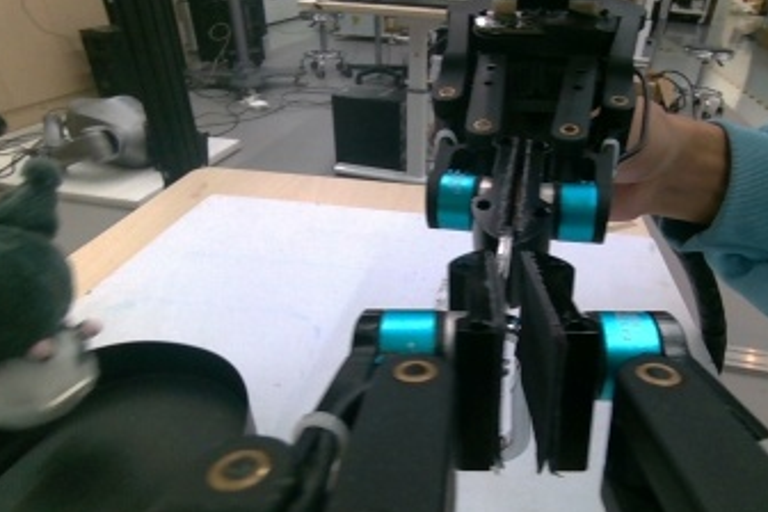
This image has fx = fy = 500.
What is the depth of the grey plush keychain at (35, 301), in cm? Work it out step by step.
Physical size ~ 13.1 cm
Edge pixels: (35, 158), (35, 424)
Size in the image = 424 - 158 = 266 px
Distance = focal length * physical size / size in the image = 500 * 13.1 / 266 = 24.6 cm
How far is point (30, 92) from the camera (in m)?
2.357
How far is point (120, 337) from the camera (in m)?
0.364
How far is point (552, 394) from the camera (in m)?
0.075
